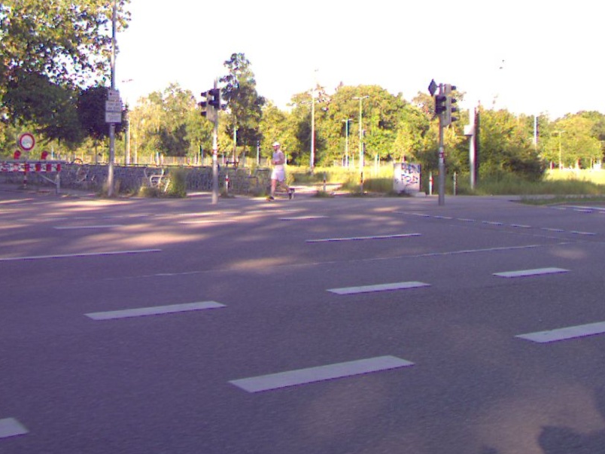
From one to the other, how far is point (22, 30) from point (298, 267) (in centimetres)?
5053

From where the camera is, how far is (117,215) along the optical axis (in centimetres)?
1463

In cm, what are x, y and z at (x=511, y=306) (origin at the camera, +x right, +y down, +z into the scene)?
(197, 72, 793)

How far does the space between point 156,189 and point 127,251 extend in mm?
14163

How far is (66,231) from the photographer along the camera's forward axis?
11709 millimetres

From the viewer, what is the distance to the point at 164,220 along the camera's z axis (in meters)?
14.4

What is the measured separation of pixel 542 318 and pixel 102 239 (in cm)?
635

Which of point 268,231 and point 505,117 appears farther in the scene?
point 505,117

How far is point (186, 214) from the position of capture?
51.6 feet

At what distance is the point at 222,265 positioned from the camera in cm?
936

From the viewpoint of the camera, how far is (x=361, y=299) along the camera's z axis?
7873mm

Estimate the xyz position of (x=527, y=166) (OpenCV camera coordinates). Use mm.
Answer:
(11141, -3105, 40925)

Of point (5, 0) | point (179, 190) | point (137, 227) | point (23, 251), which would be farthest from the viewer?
point (5, 0)

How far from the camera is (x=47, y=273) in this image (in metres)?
7.96

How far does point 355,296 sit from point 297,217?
8.34 metres

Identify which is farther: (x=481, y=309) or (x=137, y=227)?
(x=137, y=227)

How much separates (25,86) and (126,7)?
11278 mm

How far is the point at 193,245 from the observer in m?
10.9

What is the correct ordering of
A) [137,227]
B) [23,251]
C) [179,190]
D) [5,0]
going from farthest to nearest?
[5,0] → [179,190] → [137,227] → [23,251]

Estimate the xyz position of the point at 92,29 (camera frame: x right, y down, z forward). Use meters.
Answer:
(-18.19, -16.53, 61.91)

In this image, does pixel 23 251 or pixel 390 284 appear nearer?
pixel 390 284

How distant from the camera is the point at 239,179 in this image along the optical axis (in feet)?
93.8

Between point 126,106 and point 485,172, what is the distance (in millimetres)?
19747
